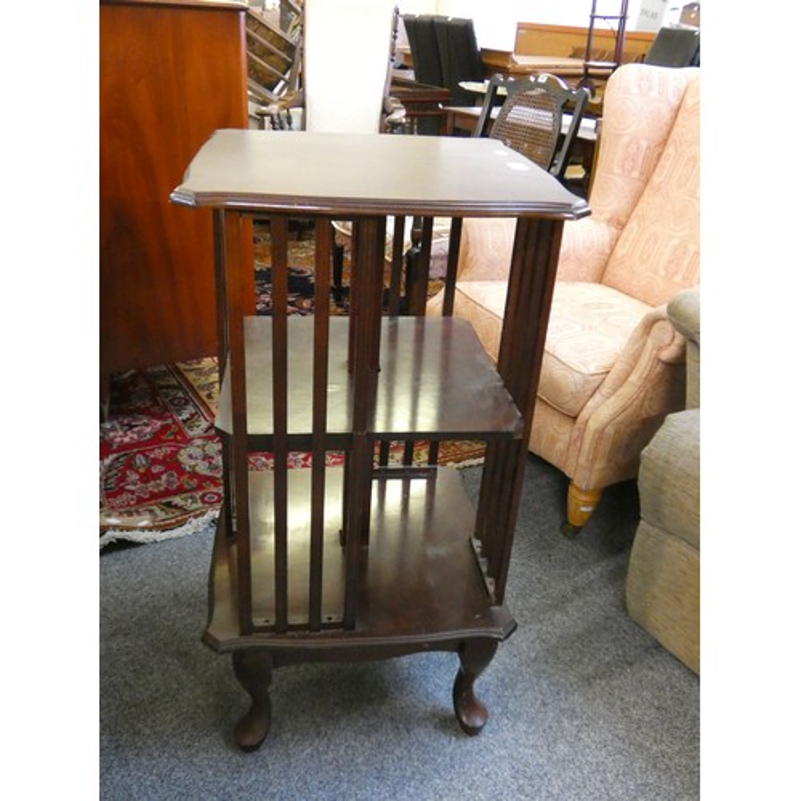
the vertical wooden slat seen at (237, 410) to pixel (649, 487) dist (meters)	0.85
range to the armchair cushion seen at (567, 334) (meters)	2.31
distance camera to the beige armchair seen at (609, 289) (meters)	2.64
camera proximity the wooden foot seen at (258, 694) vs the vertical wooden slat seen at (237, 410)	vertical wooden slat
